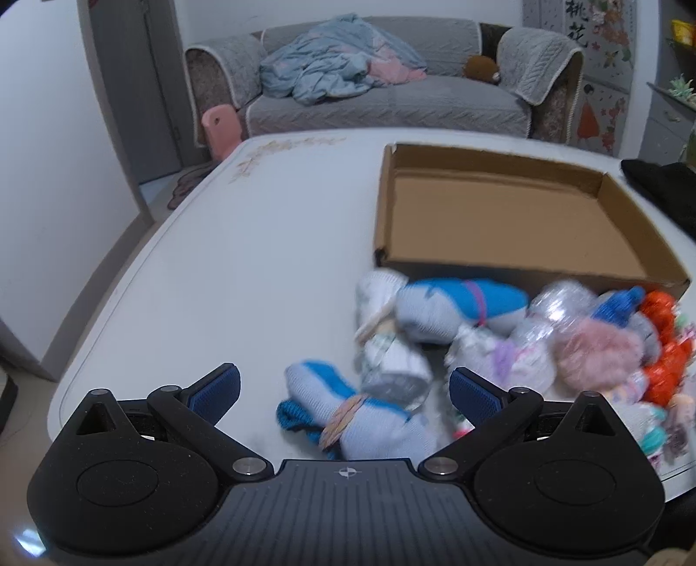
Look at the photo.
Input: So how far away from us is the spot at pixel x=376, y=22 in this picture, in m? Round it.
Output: 1.26 m, roughly.
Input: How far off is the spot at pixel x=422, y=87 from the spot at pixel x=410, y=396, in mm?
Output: 1400 mm
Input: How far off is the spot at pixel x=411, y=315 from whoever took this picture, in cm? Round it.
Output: Depth: 18 cm.
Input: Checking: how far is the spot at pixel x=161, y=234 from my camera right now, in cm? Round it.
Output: 39 cm.
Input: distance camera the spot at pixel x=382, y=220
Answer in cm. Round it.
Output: It's about 26 cm away.
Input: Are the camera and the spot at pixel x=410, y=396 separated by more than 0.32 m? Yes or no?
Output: no
